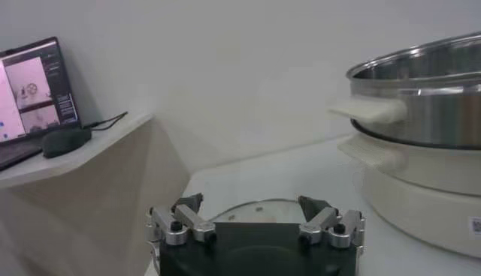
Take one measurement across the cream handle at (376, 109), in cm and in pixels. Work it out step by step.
Actual size ≈ 8.6 cm
Edge pixels: (332, 108), (406, 111)
Size in the image = √((406 − 332)² + (111 − 108)²) = 74 px
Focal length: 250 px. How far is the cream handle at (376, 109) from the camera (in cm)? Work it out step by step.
Depth = focal length × actual size ÷ size in the image = 250 × 8.6 ÷ 74 = 29.1 cm
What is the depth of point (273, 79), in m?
0.659
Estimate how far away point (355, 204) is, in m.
0.430
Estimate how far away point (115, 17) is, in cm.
64.0
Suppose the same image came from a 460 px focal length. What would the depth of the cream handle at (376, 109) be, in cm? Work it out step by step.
Depth = focal length × actual size ÷ size in the image = 460 × 8.6 ÷ 74 = 53.5 cm
